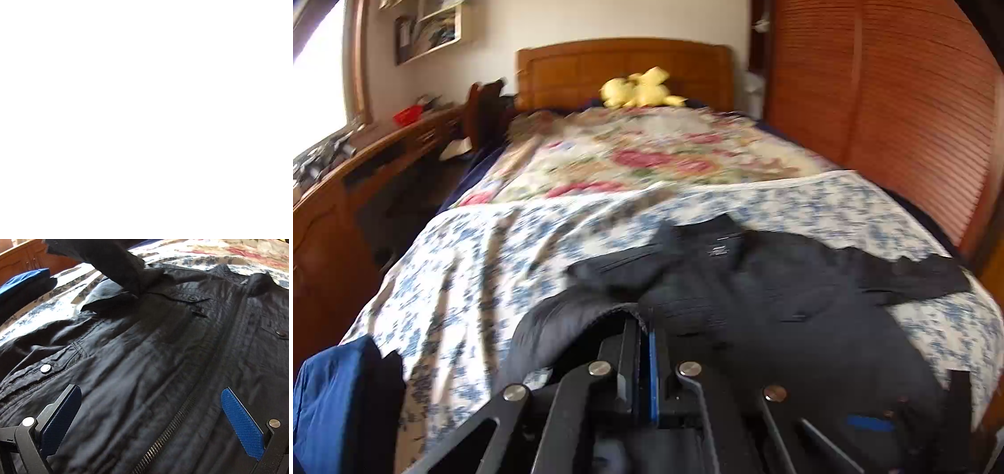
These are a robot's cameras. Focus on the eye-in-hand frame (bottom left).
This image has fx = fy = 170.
The distance from the camera to the point at (238, 418) is 0.08 metres.
As the crow flies, the zipper @ (164, 441) to the wooden desk @ (27, 255) is 1.21 metres.
Of the wooden desk @ (27, 255) and the black zip jacket @ (183, 348), the lower depth value goes to the black zip jacket.
From the camera's viewpoint, the farther of the zipper @ (164, 441) and the point at (241, 241) is the point at (241, 241).
The depth of the point at (275, 395) is 0.13 metres.
From the viewpoint of this photo, the point at (110, 443) is 0.11 metres away.
